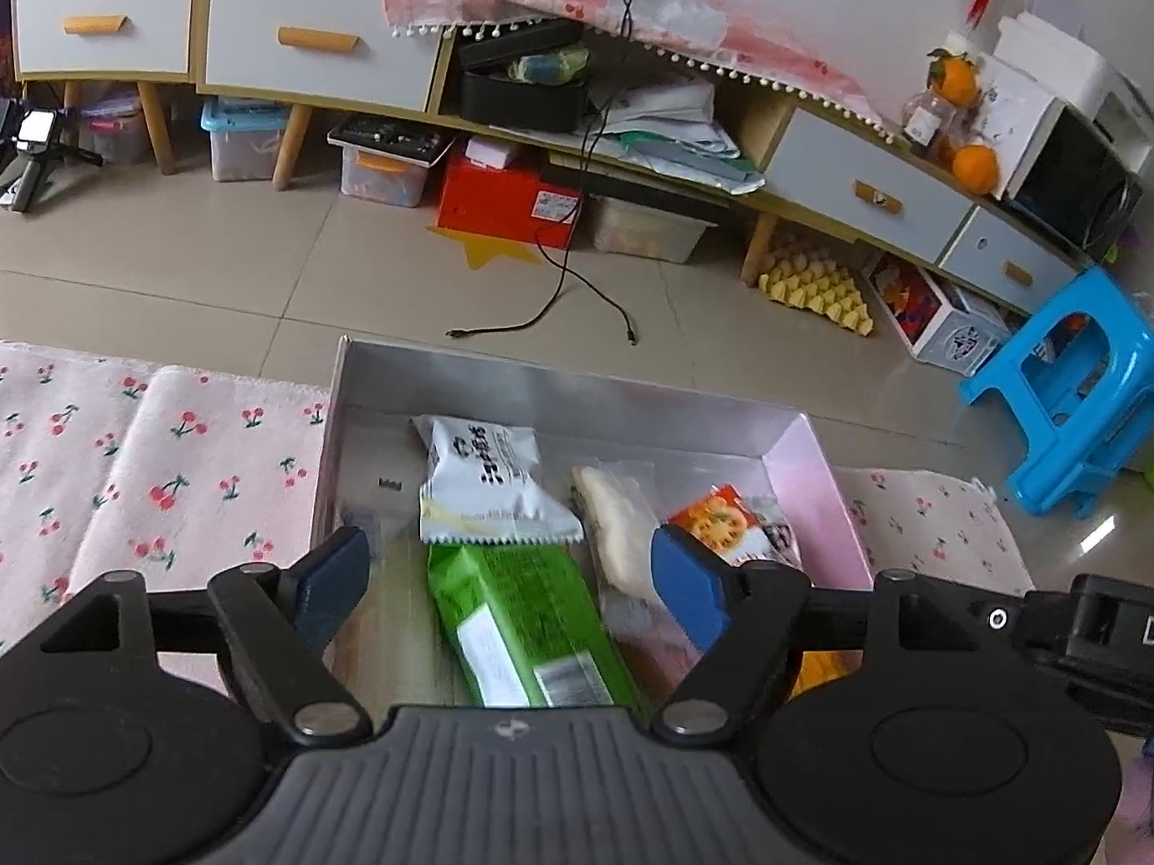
Please identify which of the yellow egg tray and the red box is nearest the camera. -> The red box
How much does the red box measure along its longest side? -> Roughly 22.9 cm
How far apart, point to point, are the red box seen at (510, 197) and the yellow egg tray seen at (816, 284)? -> Roughly 67.0 cm
